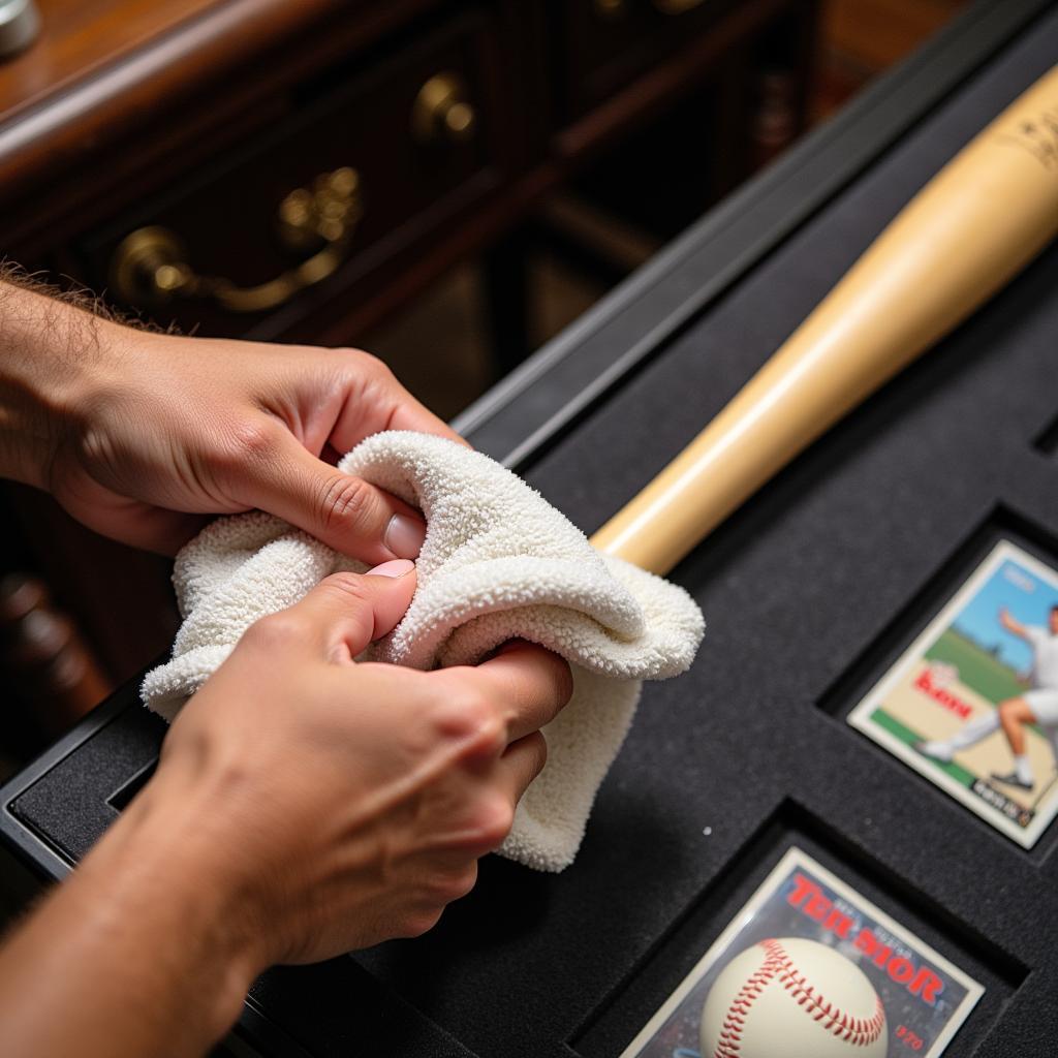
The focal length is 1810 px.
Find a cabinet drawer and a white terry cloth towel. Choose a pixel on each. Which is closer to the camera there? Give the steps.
Cabinet drawer: pixel (315, 191), depth ≈ 78.7 cm
White terry cloth towel: pixel (459, 610), depth ≈ 48.8 cm
Compare the depths: 48.8 < 78.7
Answer: white terry cloth towel
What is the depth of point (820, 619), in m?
0.594
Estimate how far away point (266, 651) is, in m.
0.469
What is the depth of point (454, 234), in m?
0.881
